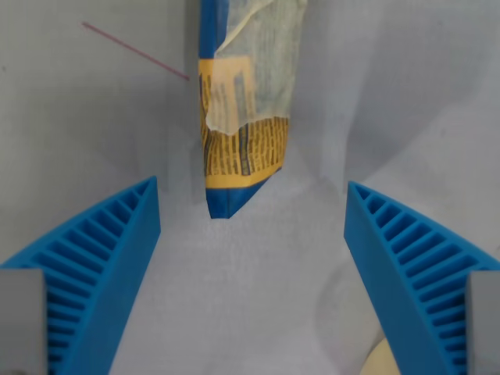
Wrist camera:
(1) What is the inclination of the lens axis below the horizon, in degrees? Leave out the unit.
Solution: 65
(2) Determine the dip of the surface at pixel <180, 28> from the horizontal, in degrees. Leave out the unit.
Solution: 0
